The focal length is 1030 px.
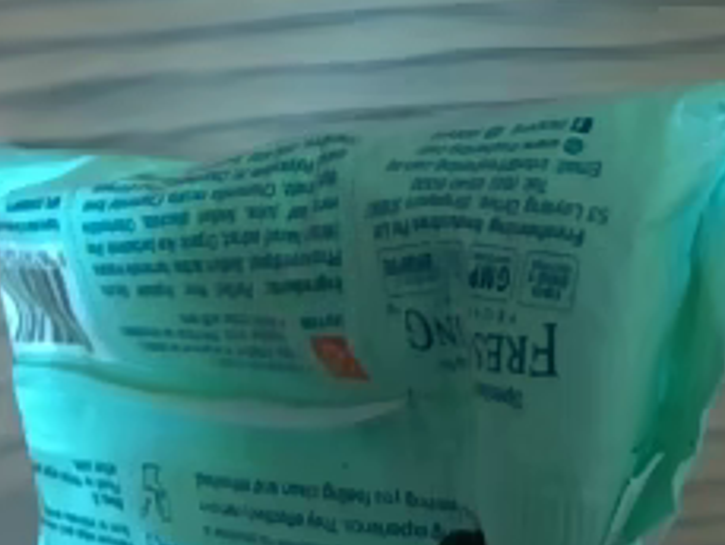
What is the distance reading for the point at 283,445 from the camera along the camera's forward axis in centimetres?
13.4

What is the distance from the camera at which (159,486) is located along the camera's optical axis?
14.6 cm

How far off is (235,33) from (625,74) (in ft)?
0.214

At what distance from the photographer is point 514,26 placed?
0.171 metres

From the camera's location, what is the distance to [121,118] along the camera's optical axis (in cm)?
17.1

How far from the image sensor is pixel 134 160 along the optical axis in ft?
0.553

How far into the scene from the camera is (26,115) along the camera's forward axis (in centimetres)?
17.1

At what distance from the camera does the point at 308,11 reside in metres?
0.171

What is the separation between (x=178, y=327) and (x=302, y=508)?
0.028m

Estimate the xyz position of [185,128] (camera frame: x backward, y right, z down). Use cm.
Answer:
(-17.1, -2.7, -2.3)

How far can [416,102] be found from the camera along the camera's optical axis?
0.171 metres

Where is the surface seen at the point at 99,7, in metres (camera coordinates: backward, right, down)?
(-0.171, -0.041, -0.042)

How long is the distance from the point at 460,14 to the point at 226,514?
87mm

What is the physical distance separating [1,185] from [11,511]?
0.051 meters

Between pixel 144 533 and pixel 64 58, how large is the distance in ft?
0.245

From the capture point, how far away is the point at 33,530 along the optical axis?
0.172 metres

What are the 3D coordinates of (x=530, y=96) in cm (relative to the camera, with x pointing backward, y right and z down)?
(-17.1, 2.9, -3.0)
